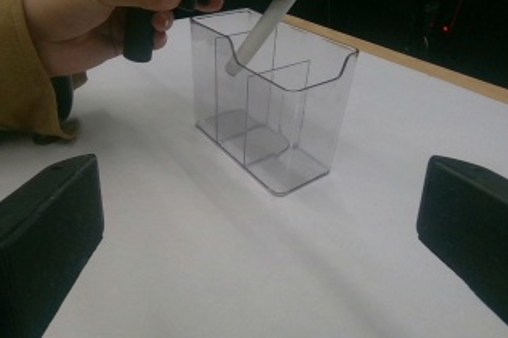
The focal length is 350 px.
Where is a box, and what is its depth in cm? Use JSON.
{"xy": [270, 109], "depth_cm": 22.9}
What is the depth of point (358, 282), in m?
0.202
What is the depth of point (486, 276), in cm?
7.3
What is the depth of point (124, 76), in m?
0.438
